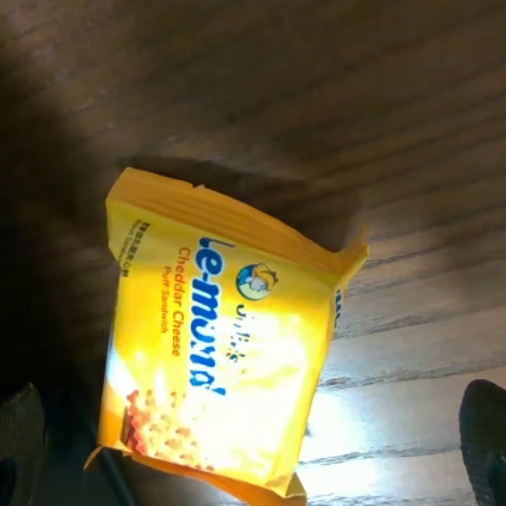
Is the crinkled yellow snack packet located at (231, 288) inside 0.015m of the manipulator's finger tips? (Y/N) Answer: N
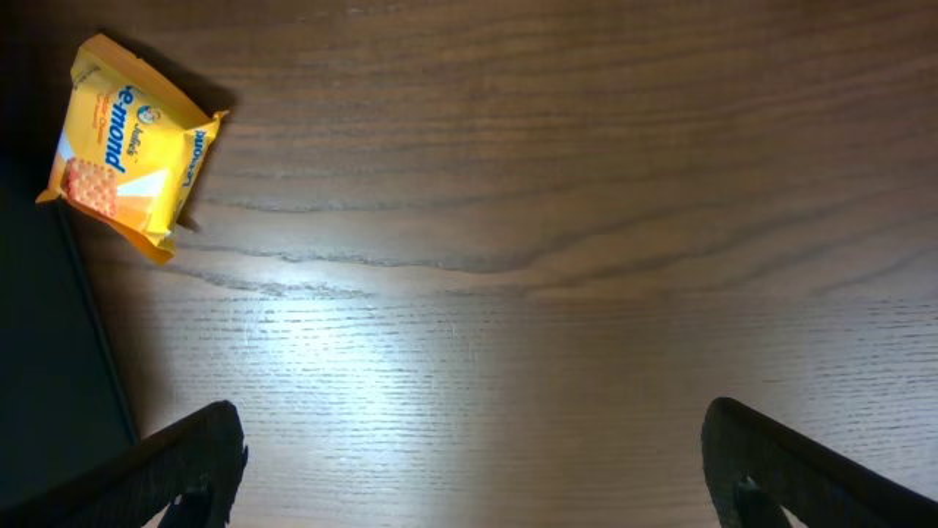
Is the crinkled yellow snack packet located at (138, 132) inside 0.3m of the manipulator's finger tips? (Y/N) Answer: Y
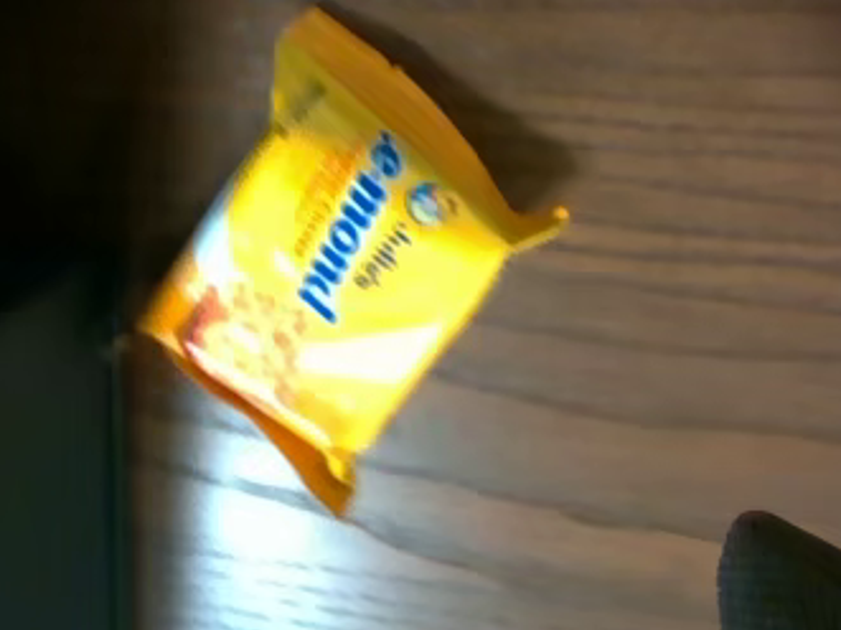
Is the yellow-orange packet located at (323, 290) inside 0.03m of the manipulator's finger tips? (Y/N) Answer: N
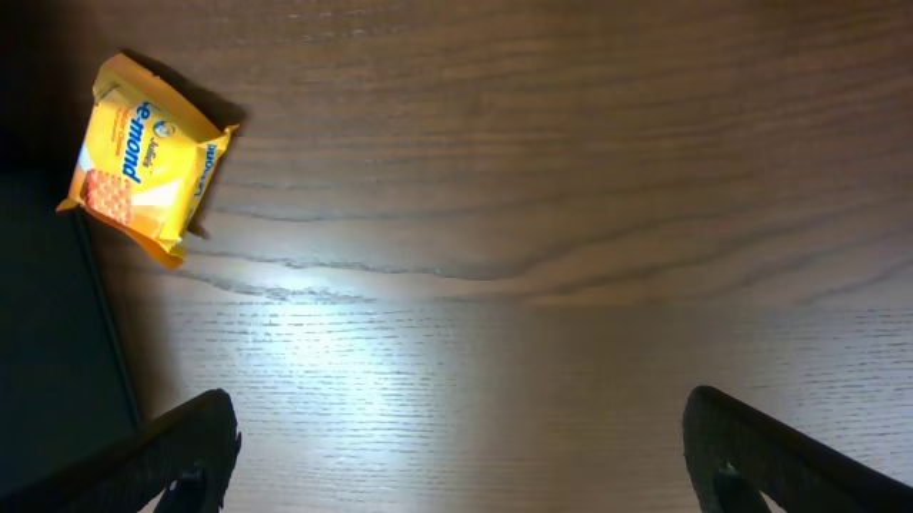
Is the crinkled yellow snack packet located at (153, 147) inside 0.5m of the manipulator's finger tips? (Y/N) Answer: Y
